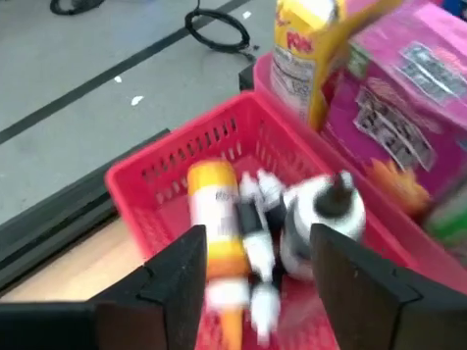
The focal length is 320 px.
If you push the magenta box at pixel (420, 98) toward the centre of the photo, on which side of it are you, left or right?
Answer:
right
Suppose the magenta box at pixel (420, 98) gets flicked horizontally so it leaves the picture as soon as possible. Does it go right or left?
Answer:
right
